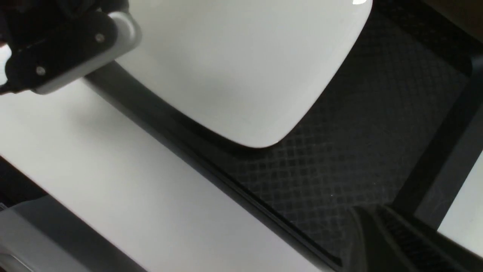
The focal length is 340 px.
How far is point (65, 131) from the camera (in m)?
0.34
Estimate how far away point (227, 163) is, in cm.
34.9
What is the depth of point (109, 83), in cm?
35.7
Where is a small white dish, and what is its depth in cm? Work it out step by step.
Pixel: (239, 59)
Edge pixels: (131, 73), (334, 73)
Size in the image = 334 − 131 = 203 px
True size ≈ 20.9 cm
Depth = focal length × true size / size in the image = 340 × 20.9 / 203 = 35.0 cm
